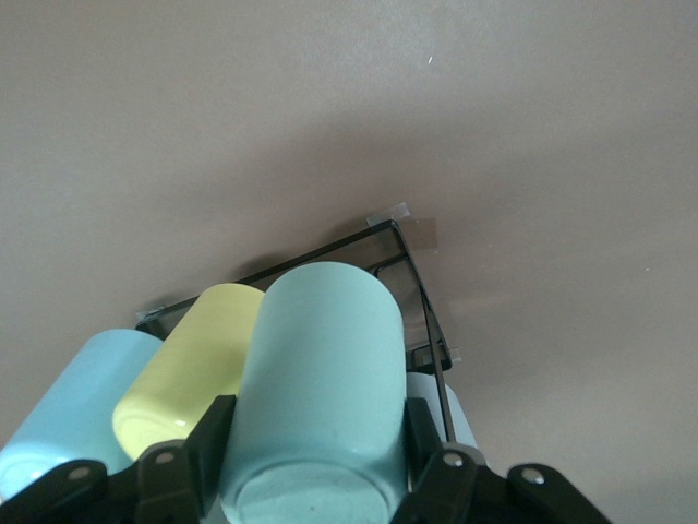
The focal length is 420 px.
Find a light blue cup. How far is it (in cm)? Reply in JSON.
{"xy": [316, 457], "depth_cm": 11.8}
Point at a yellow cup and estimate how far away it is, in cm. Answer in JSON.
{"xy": [197, 365], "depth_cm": 19.2}
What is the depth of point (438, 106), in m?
0.275
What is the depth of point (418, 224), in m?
0.306
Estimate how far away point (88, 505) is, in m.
0.102
